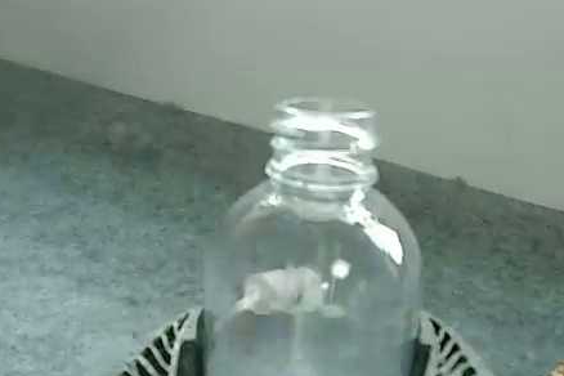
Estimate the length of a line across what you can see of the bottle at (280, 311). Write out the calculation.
Real size ~ 4.1 cm
Edges: (206, 311), (417, 312)
Size in pixels = sqrt((417 - 206)**2 + (312 - 311)**2) = 211 px
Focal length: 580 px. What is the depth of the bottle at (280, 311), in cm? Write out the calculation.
Depth = focal length * real size / size in pixels = 580 * 4.1 / 211 = 11.3 cm
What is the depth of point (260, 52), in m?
0.46
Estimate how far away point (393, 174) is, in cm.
44.7
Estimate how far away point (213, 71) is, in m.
0.48
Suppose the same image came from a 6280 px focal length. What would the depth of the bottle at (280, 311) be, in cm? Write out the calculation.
Depth = focal length * real size / size in pixels = 6280 * 4.1 / 211 = 122.0 cm
